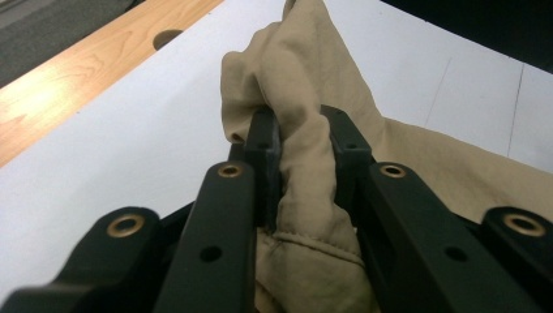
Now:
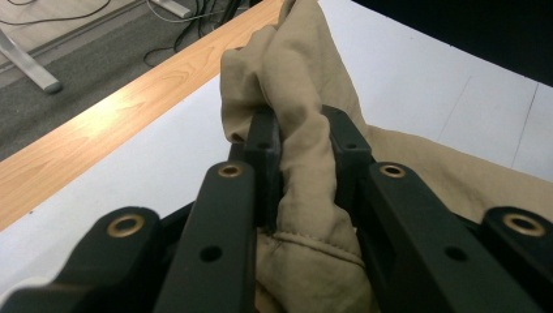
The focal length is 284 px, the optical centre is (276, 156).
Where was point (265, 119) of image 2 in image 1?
on the gripper
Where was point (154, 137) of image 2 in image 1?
[30, 170]
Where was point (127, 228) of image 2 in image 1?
on the gripper
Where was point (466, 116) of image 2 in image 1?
[449, 109]
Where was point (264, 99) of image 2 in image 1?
moved
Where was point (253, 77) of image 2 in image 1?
moved
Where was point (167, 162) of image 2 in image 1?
[49, 208]
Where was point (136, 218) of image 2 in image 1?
on the gripper
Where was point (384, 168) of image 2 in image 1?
on the gripper
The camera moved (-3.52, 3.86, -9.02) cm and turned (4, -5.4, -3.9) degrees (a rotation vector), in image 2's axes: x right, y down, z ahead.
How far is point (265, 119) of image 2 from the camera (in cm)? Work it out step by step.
Same point in image 1: it moves with the camera, so can't triangulate
Depth by eye: about 10.8 cm
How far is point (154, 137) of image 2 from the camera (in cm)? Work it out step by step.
Same point in image 1: (30, 170)
Lens distortion: small
With the camera's turn undone = (30, 170) rotated by (-4, 5.4, 3.9) degrees = (72, 173)
Parallax in x = 72 - 154 = -82 px
Pixels from centre = 72 - 276 = -204 px
Depth = (focal length * move right - pixels from centre * move ahead) / parallax = (284 * (-3.52) - (-204) * (-9.02)) / (-82) = (-999.68 - 1840.08) / (-82) = -2839.76 / (-82) = 34.6 cm
